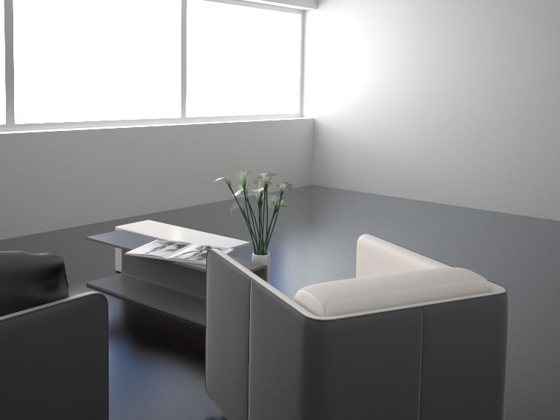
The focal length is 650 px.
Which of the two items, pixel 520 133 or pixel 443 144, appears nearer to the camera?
pixel 520 133

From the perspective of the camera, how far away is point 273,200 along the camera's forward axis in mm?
4003

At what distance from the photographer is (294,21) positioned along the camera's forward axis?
833cm

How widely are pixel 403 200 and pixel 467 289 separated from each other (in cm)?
548

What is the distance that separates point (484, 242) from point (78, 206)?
3.57m

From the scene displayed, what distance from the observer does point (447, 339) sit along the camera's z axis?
208 centimetres

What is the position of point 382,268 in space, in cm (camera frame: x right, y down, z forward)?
(43, 24, 278)

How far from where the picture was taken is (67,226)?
5.81 metres

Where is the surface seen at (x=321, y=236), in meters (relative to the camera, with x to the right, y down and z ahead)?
(0.36, 0.22, 5.72)

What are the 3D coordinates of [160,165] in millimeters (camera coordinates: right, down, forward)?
(-1203, -450, 6511)

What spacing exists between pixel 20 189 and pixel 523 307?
3.95 m

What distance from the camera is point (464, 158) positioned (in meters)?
7.13

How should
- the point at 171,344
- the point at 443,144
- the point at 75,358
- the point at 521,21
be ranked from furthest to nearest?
the point at 443,144 > the point at 521,21 > the point at 171,344 > the point at 75,358

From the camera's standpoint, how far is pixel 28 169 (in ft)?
17.8

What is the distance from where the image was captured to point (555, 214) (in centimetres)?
660

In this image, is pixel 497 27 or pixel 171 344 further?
pixel 497 27

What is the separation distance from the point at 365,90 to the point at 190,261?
473 centimetres

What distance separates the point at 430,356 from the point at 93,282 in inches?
109

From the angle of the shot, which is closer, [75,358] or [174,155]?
[75,358]

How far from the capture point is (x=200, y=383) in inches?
117

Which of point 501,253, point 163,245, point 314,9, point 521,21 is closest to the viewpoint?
point 163,245

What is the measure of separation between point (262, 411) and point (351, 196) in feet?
18.5

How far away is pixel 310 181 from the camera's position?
8467mm
